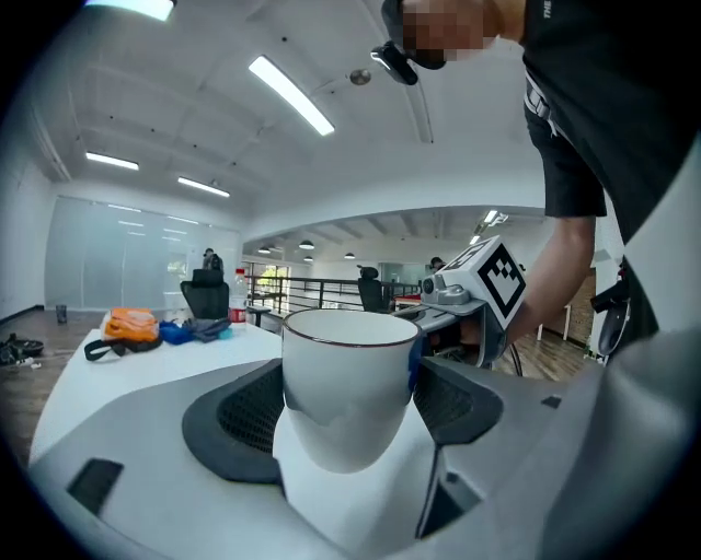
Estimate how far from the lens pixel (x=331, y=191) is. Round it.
317 cm
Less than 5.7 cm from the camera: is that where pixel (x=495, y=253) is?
No
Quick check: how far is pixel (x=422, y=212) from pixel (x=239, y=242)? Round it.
529 cm
